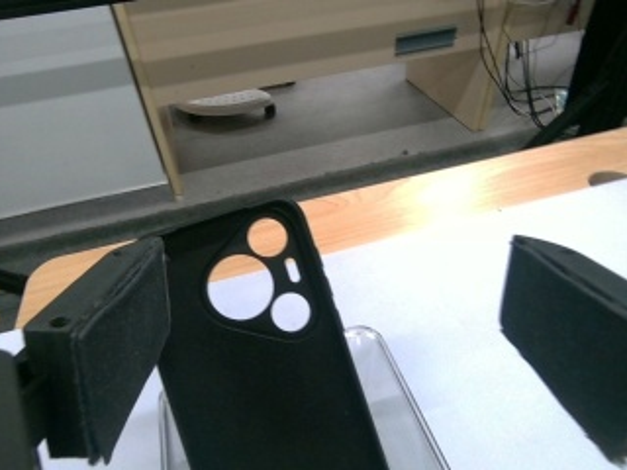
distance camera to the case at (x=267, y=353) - 0.185 metres.
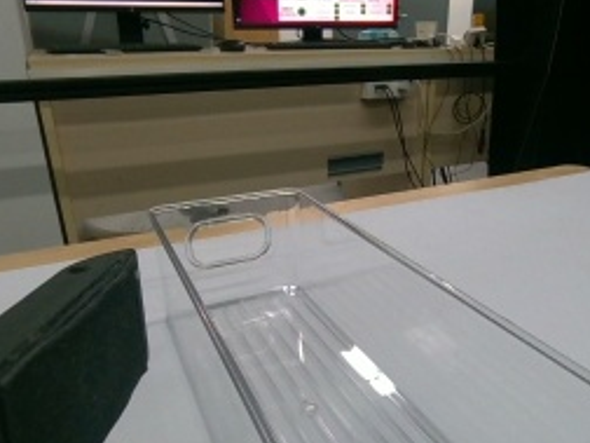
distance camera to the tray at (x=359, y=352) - 0.289 metres.
